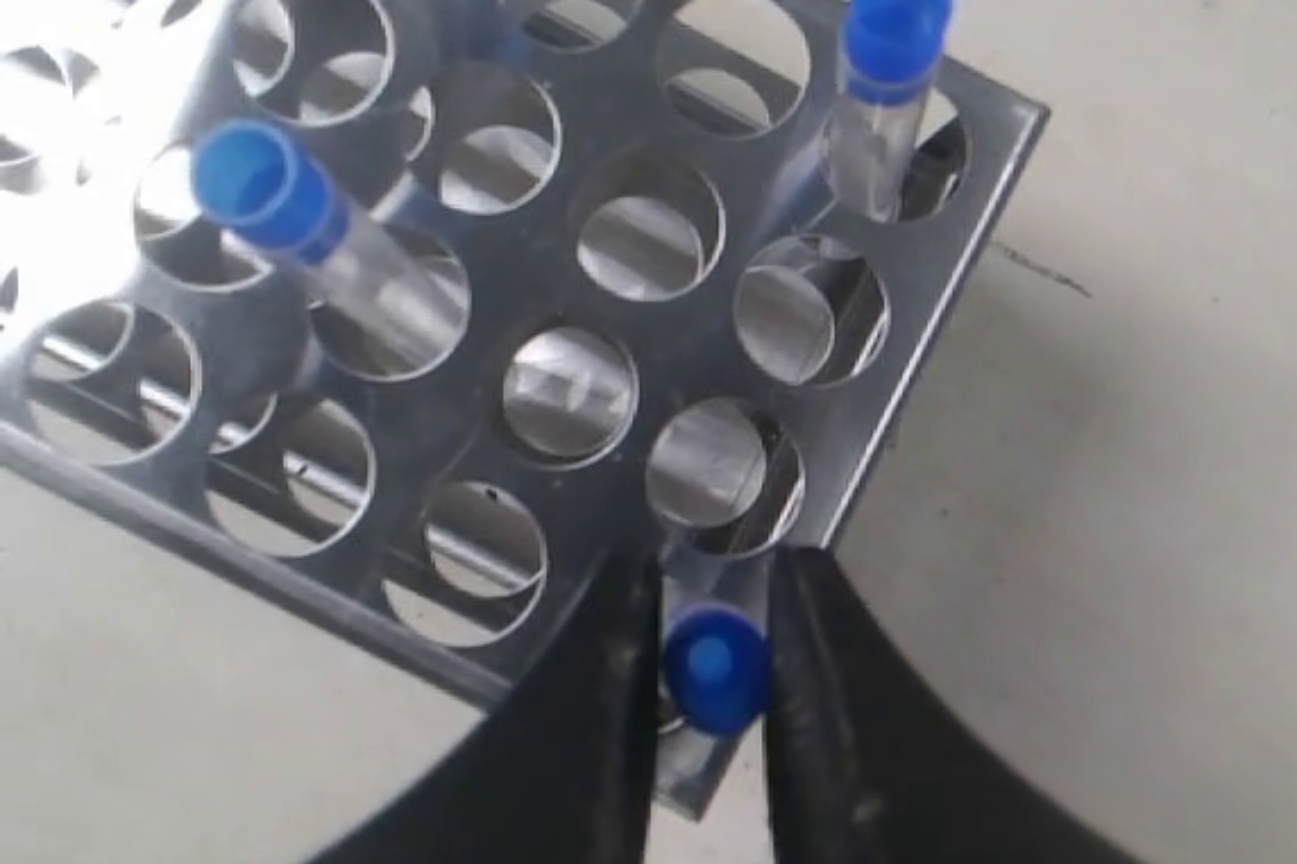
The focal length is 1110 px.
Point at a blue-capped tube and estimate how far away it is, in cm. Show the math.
Location: (717, 670)
Edges: (717, 606), (717, 735)
Apparent span = 735 − 606 = 129 px
Real span ≈ 1.2 cm
Depth = focal length × real span ÷ apparent span = 1110 × 1.2 ÷ 129 = 10.3 cm
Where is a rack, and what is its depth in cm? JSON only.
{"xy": [570, 28], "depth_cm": 16.3}
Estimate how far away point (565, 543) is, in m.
0.150
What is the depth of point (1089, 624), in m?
0.242
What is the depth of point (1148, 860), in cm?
23.8
